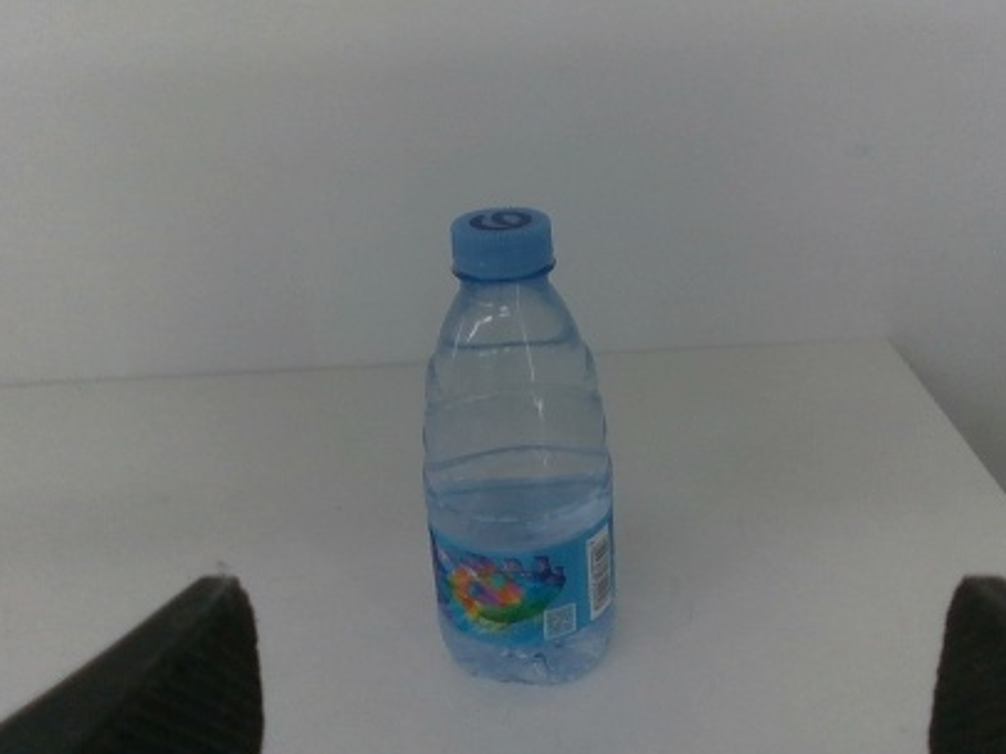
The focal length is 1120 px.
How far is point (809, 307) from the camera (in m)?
0.661
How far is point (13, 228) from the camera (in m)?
0.631
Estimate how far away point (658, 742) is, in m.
0.378
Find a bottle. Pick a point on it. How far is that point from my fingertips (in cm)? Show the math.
Where the fingertips would meet: at (601, 660), depth ≈ 11.9 cm
Bottle: at (515, 411), depth ≈ 35.9 cm
Forward = object depth - fingertip depth = 35.9 - 11.9 = 24.0 cm
Right of the fingertips ≈ -1.4 cm
Down from the fingertips ≈ -1.6 cm
Distance = sqrt(forward^2 + right^2 + down^2) = sqrt(24.0^2 + (-1.4)^2 + (-1.6)^2) = 24.1 cm
